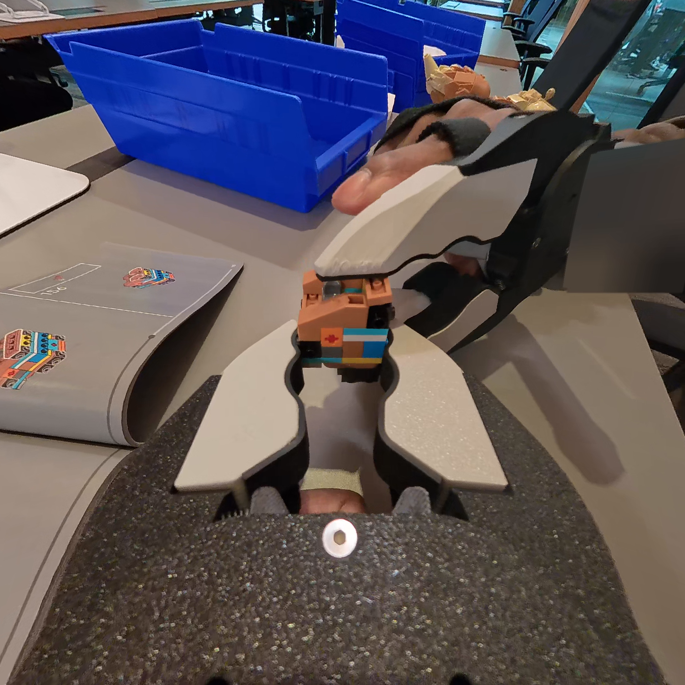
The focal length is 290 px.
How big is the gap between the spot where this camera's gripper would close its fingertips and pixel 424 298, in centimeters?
5.0

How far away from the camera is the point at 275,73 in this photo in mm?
395

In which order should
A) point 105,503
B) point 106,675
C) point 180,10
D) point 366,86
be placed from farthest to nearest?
1. point 180,10
2. point 366,86
3. point 105,503
4. point 106,675

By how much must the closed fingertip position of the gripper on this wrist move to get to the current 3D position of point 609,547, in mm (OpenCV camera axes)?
(140, 117, 6)

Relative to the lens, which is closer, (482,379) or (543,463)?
(543,463)

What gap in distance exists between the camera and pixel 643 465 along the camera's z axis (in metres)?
0.18

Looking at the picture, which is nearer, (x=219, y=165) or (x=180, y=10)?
(x=219, y=165)

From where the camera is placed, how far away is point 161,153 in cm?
33.4

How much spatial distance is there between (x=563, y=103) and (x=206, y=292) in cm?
98.1

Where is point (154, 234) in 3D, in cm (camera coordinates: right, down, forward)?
(-17.9, -10.2, 27.3)

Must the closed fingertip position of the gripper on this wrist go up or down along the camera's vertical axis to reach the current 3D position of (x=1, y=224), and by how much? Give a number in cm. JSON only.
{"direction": "up", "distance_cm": 9.6}

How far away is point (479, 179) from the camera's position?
0.10 meters

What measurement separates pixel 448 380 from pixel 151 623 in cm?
8.3

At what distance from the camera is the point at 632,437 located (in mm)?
188

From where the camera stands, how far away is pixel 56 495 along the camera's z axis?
0.422ft

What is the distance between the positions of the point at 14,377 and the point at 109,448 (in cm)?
5.5

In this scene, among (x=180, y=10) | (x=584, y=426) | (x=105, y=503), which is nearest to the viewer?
(x=105, y=503)

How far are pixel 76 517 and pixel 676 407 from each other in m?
0.39

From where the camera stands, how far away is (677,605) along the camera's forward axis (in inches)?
5.43

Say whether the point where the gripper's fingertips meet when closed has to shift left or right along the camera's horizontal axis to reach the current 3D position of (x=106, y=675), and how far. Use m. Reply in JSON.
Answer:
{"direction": "left", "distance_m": 0.030}

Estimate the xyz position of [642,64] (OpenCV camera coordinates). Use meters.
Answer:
(3.749, -3.477, 3.593)

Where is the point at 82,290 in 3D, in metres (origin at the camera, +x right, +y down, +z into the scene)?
(-0.179, -0.035, 0.198)

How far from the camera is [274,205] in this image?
322mm

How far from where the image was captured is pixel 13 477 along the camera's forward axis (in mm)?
133

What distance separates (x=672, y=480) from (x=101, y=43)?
627 mm

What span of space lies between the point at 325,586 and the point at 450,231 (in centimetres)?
10.6

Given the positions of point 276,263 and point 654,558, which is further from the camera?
point 276,263
